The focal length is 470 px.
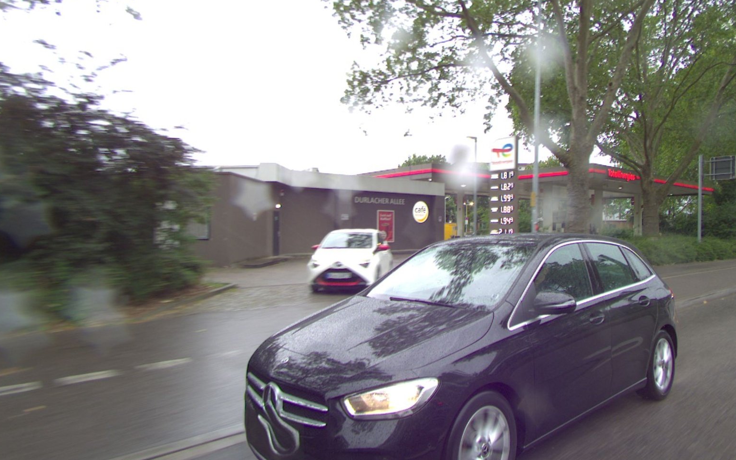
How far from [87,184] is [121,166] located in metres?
0.64

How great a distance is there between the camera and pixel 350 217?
25.9 m

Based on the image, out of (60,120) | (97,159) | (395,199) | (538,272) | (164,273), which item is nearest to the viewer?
(538,272)

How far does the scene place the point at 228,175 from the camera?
17350mm

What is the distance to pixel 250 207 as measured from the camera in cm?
1932

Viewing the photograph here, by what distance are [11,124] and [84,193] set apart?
1.49m

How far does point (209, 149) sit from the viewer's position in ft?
28.6

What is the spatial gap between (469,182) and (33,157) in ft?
105

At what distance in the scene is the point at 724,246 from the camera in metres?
25.8

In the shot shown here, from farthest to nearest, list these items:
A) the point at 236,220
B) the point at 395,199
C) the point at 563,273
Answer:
the point at 395,199 > the point at 236,220 > the point at 563,273

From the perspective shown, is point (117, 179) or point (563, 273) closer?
point (563, 273)

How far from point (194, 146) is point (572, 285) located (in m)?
7.12

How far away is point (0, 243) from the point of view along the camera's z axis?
31.0 feet

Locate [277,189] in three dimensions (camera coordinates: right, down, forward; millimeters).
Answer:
(-4342, -1875, 22972)

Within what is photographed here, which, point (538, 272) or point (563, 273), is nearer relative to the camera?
point (538, 272)

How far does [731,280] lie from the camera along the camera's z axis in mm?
13766

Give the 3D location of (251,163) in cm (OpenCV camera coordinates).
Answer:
(-515, -285, 2126)

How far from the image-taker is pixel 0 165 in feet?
24.7

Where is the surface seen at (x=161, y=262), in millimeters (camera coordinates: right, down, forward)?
(-3784, 583, 8847)

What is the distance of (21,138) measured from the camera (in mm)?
7981

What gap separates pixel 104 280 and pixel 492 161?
1166 centimetres

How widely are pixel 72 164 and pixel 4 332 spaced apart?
3.11m

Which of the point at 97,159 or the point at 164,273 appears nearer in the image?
the point at 97,159
